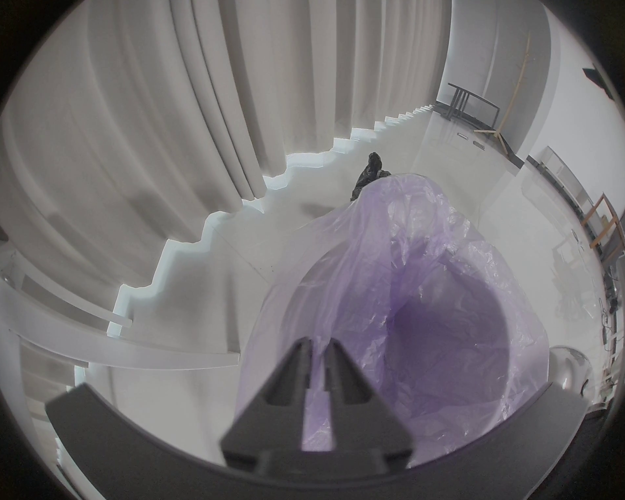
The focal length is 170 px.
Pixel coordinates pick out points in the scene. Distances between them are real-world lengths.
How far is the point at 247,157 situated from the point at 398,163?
2.084 ft

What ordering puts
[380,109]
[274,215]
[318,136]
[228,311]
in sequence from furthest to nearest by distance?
1. [380,109]
2. [318,136]
3. [274,215]
4. [228,311]

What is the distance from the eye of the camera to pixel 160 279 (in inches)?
15.45

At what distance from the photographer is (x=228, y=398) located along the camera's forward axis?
24.6 centimetres

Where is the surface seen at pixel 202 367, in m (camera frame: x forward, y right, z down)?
(0.185, -0.158, 0.169)

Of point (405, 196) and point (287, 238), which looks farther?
point (287, 238)

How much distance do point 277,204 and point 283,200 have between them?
0.081ft

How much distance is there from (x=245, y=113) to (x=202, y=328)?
56.7cm

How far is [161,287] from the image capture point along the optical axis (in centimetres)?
37.9

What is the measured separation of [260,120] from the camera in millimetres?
392

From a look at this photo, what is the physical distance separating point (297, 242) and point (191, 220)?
0.982 ft

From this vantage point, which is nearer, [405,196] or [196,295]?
[405,196]

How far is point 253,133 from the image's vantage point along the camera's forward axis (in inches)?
16.80

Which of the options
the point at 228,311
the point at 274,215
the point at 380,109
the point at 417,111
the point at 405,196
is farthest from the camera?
the point at 417,111

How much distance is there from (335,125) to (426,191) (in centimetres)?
73.3

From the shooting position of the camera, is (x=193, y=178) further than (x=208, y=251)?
No

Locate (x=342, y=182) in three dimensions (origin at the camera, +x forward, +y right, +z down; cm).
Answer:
(58.0, 10.9, -24.4)

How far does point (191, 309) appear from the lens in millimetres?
349

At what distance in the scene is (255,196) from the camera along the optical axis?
49.0cm

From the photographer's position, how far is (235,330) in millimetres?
326

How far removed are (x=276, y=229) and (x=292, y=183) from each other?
214 millimetres

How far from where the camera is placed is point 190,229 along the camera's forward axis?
1.279 feet

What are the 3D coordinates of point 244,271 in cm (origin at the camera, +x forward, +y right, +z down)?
(40.3, -17.0, 5.3)
